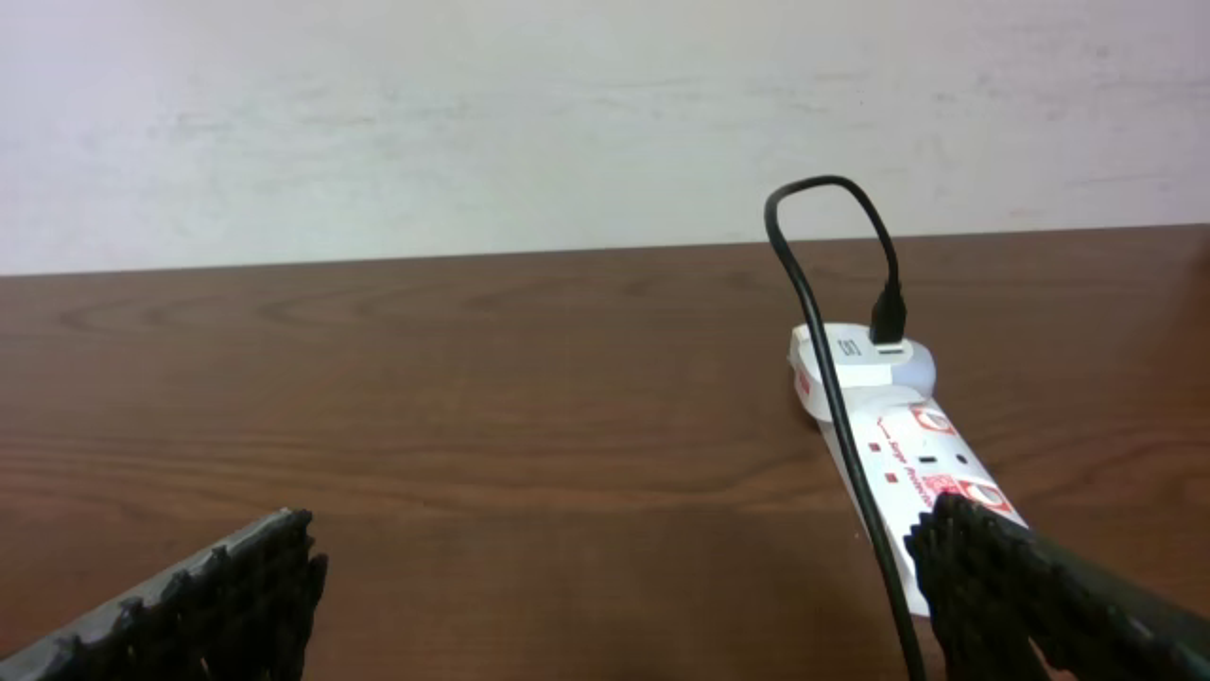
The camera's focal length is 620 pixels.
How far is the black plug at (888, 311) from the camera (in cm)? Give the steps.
True size ≈ 3.4 cm
Edge pixels: (885, 342), (893, 280)
Size in the image = √((893 − 885)² + (342 − 280)²) = 63 px
Depth = focal length × true size / size in the image = 620 × 3.4 / 63 = 33.5 cm
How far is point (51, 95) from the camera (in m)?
0.563
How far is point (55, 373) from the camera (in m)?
0.484
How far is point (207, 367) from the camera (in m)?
0.476
